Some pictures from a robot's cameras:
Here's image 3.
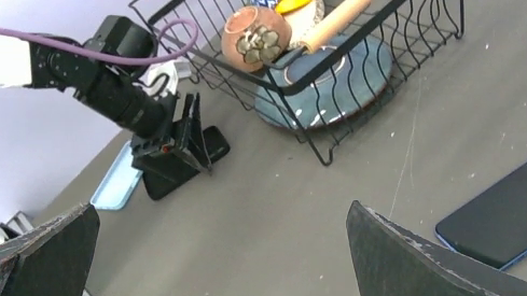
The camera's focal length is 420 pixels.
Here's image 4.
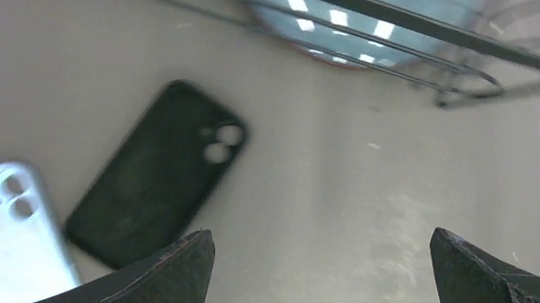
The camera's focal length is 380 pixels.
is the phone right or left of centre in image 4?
Left.

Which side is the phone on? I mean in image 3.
Right.

